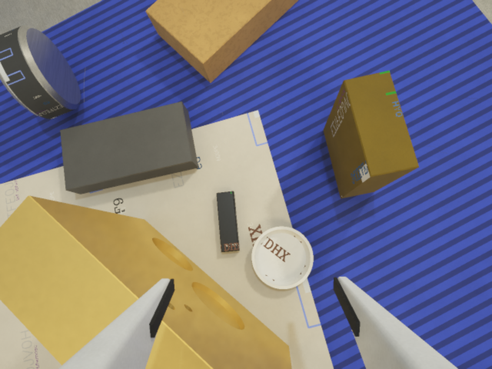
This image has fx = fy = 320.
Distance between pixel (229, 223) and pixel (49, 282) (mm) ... 171
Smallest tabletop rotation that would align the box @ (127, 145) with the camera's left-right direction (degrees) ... 12
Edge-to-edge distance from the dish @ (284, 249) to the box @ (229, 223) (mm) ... 13
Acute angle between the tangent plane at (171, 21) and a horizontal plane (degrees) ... 0
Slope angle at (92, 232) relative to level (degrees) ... 90
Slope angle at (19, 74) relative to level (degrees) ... 32
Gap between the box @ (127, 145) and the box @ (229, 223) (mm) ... 34
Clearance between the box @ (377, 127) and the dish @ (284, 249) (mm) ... 52
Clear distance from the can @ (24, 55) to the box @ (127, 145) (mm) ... 16
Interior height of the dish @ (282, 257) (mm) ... 10
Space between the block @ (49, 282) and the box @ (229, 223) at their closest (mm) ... 26
